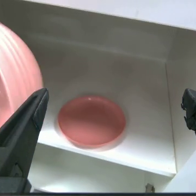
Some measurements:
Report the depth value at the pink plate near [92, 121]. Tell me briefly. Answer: Estimated at 441 mm.
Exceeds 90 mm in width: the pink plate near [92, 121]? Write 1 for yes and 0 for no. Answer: 1
